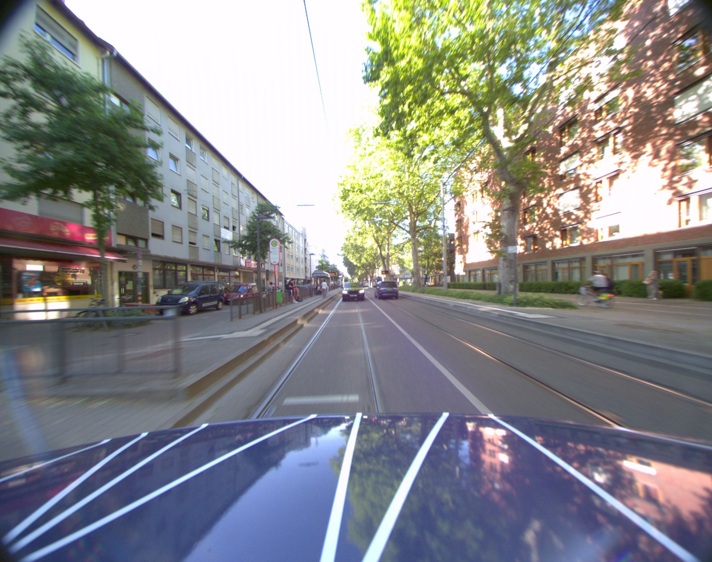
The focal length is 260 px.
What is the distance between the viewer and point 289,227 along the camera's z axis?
55835 millimetres

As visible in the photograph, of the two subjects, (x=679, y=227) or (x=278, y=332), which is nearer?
(x=278, y=332)

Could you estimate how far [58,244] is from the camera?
1123cm

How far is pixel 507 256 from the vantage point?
13198mm

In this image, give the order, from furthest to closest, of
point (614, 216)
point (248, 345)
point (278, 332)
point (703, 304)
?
point (614, 216), point (703, 304), point (278, 332), point (248, 345)

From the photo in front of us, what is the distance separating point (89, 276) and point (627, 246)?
33.6 m

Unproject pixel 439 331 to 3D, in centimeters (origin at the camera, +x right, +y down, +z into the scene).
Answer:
(285, 173, 862)

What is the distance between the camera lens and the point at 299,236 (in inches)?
2592

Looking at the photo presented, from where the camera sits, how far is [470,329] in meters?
8.85

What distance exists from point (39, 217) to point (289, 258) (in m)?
43.9

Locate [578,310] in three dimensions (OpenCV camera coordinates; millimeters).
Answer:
(9907, 1347, 11238)

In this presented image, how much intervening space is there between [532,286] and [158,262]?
31.7 meters

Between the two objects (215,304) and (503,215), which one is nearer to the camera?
(503,215)

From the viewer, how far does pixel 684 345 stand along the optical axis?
4.87 m

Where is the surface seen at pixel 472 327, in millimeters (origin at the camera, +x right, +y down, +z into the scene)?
(4216, 1712, 9210)

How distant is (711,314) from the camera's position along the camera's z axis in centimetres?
971

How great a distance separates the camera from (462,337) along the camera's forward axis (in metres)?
7.49

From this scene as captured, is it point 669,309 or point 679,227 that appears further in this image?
point 679,227

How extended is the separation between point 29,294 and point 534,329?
19256mm

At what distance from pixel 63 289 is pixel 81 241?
7.91 ft

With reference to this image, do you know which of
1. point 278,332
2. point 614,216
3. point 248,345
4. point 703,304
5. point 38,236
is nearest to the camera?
point 248,345

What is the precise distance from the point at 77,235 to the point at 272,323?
11.2 metres

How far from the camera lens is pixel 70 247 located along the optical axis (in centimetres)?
1186
